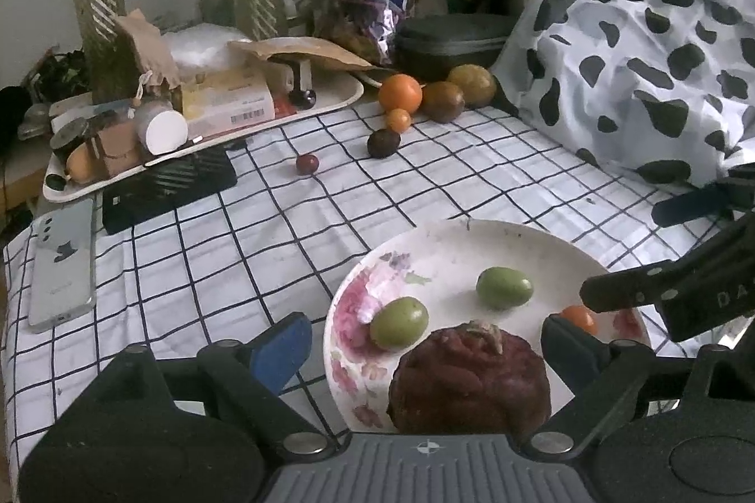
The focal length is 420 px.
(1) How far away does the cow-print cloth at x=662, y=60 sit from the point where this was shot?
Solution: Estimated at 0.516 meters.
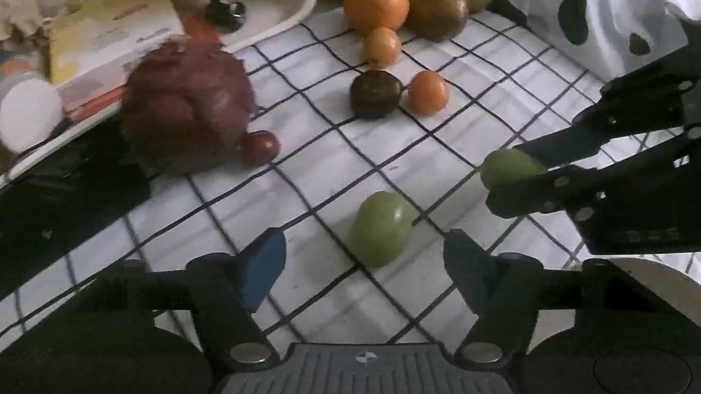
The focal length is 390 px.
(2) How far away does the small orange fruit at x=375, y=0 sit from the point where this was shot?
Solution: Estimated at 0.281 meters.
